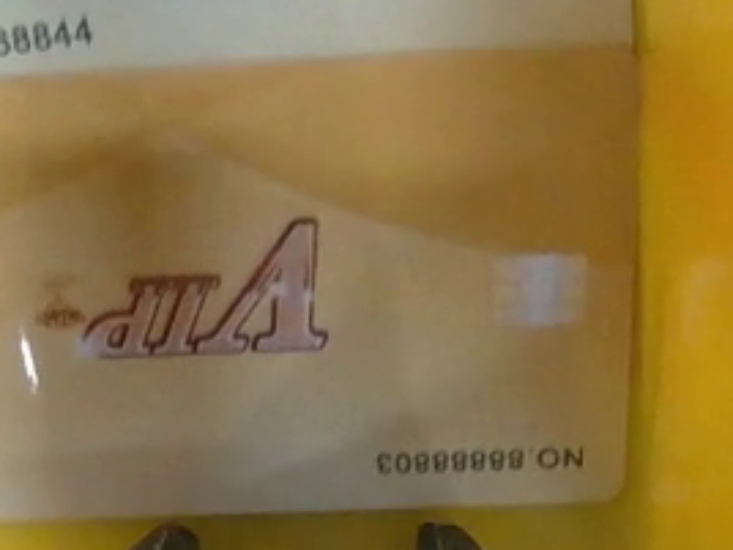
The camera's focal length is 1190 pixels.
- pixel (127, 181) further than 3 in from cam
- yep
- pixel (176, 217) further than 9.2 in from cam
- nope
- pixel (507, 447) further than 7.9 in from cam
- nope
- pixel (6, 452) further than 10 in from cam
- nope
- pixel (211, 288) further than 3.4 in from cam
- yep
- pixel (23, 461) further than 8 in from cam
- nope
